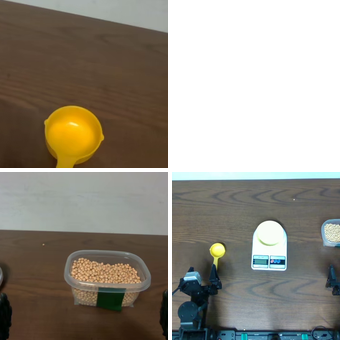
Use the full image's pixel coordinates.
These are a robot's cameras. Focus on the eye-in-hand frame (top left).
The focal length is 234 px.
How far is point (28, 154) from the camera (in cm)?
25.6
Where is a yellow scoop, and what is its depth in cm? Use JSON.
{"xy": [72, 136], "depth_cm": 27.9}
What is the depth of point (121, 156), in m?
0.277
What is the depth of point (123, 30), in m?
0.576
